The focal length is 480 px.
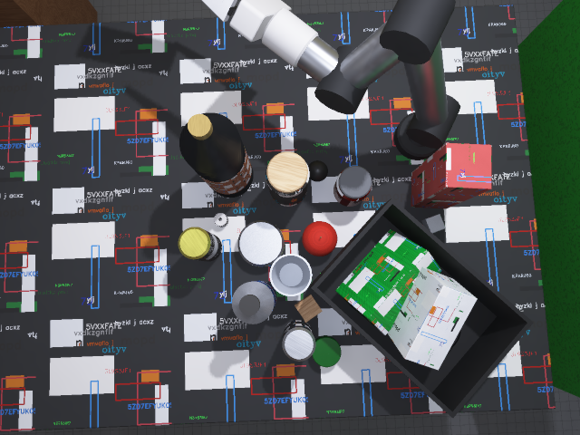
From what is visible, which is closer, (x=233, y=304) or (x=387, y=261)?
(x=233, y=304)

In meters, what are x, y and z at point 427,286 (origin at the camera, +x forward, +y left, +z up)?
(0.761, -0.217, -0.110)

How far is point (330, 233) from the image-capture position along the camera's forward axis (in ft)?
2.81

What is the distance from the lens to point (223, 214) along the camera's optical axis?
895 mm

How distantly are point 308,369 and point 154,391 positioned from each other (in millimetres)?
284

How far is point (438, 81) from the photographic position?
67.3 cm

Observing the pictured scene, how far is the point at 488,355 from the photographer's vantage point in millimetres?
799

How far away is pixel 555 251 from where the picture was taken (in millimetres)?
1039

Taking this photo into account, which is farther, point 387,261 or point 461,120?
point 461,120

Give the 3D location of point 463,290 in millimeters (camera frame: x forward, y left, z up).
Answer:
(753, -271, -114)

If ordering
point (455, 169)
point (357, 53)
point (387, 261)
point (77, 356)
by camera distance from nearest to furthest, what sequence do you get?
point (357, 53) < point (455, 169) < point (387, 261) < point (77, 356)

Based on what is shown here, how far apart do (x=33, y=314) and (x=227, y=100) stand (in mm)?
546

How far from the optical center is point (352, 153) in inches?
36.57

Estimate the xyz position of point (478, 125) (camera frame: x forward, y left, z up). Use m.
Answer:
(0.934, -0.365, 0.178)

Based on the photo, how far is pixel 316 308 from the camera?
85.9 cm

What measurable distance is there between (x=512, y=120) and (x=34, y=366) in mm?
1014

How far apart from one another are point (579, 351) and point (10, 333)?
110.4 centimetres

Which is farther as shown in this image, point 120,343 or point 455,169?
point 120,343

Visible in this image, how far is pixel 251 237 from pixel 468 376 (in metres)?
0.44

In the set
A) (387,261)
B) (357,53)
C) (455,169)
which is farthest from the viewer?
(387,261)

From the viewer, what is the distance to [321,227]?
2.813 ft

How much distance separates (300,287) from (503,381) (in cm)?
41.2

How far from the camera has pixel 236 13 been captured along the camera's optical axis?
0.65 meters
